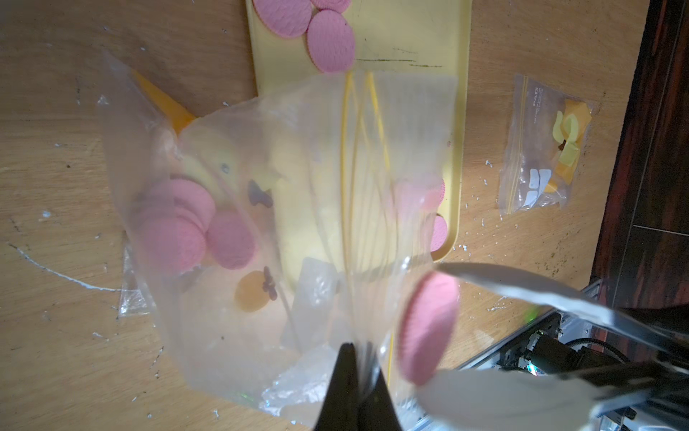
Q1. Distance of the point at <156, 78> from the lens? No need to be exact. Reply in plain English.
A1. It's about 6 inches away.

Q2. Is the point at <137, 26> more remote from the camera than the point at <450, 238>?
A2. No

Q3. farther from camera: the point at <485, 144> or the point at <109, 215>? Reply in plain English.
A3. Farther: the point at <485, 144>

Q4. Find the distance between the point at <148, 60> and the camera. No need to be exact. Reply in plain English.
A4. Depth: 6 inches.

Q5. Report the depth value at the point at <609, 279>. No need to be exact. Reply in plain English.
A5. 24 inches.

